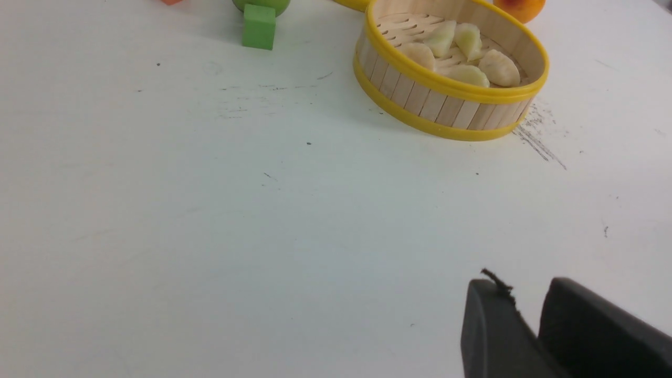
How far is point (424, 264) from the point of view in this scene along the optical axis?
1.310 ft

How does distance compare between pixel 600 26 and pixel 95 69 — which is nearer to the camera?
pixel 95 69

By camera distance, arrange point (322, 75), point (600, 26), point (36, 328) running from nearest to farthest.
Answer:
point (36, 328)
point (322, 75)
point (600, 26)

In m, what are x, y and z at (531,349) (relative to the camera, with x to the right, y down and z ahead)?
(0.036, 0.029, 0.088)

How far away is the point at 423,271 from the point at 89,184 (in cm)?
27.8

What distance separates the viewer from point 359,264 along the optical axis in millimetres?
383

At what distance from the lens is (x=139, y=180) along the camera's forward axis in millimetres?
390

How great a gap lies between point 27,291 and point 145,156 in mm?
143

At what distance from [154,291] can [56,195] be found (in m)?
0.114

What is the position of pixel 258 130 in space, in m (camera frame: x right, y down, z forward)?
(-0.079, -0.063, 0.461)

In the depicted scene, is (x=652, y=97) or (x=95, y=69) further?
(x=652, y=97)

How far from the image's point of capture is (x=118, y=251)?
1.129 feet

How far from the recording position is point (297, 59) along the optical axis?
1.821 ft

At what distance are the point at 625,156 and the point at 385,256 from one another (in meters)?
0.374

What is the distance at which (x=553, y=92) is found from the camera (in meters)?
0.643

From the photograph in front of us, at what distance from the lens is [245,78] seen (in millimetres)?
509

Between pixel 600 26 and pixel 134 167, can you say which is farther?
pixel 600 26

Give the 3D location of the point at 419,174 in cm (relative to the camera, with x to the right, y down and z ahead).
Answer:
(8.0, -2.0, 47.1)

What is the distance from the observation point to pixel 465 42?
584 millimetres

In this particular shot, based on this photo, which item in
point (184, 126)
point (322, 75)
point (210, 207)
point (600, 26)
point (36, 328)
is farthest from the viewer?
point (600, 26)

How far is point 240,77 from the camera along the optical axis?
509 millimetres

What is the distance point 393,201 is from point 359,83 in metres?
0.177

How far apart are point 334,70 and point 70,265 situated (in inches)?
13.82
